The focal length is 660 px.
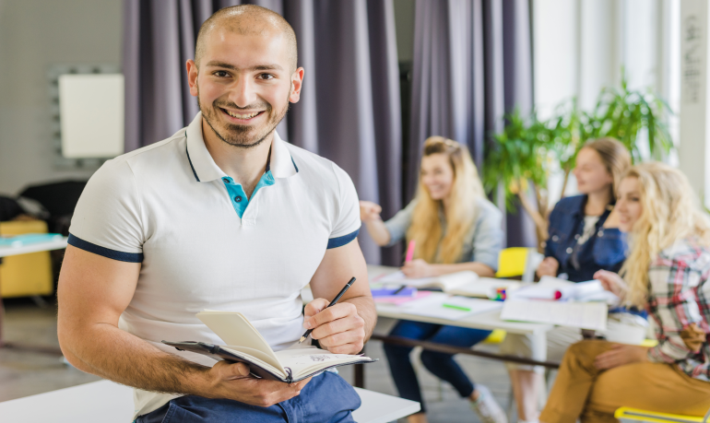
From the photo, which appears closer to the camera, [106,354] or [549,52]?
[106,354]

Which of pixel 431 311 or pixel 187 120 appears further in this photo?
pixel 187 120

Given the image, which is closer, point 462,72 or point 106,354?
point 106,354

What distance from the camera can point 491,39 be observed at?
4.27 m

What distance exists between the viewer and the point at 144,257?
4.23ft

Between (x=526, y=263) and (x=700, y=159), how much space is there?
1052mm

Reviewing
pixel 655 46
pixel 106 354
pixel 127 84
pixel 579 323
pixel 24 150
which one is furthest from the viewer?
pixel 24 150

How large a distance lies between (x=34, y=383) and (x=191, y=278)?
2.61 metres

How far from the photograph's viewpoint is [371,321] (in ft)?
4.88

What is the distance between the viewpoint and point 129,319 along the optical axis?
1345 mm

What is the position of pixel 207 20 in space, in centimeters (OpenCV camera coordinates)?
(-31, -40, 138)

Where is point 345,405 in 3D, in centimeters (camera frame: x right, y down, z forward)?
(-2, 40, 137)

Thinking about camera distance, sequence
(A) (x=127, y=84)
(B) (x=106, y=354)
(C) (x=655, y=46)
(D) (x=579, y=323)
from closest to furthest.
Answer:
(B) (x=106, y=354)
(D) (x=579, y=323)
(A) (x=127, y=84)
(C) (x=655, y=46)

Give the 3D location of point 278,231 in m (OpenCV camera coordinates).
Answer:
(-0.16, 0.04, 1.38)

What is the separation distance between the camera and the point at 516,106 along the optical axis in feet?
13.9

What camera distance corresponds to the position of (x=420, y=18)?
4316 mm

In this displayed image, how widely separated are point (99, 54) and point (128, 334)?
18.7 feet

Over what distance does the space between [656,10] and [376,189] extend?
1973 mm

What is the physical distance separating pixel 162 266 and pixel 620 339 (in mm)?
1810

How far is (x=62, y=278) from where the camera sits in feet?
4.10

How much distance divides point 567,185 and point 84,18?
4695 millimetres

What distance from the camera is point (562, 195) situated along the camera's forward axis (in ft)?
12.6

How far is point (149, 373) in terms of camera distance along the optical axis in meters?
1.21
